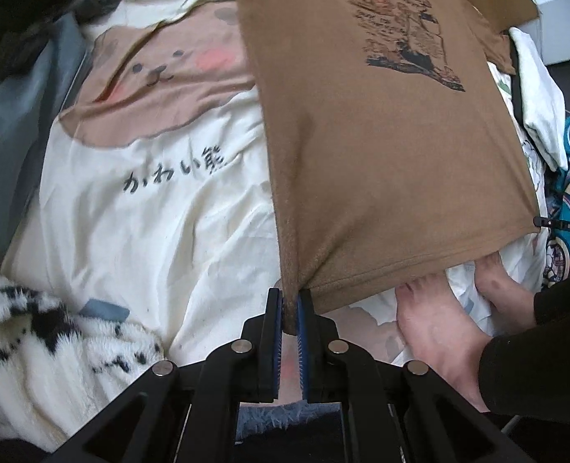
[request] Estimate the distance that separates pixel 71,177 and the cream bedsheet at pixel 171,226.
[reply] 10.6 centimeters
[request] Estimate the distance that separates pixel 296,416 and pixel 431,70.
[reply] 51.1 centimeters
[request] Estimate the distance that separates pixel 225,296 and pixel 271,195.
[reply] 9.9 centimeters
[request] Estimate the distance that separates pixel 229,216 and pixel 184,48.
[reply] 17.7 centimeters
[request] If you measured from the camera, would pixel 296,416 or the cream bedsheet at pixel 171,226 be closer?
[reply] the cream bedsheet at pixel 171,226
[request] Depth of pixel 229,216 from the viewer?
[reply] 21.9 centimeters
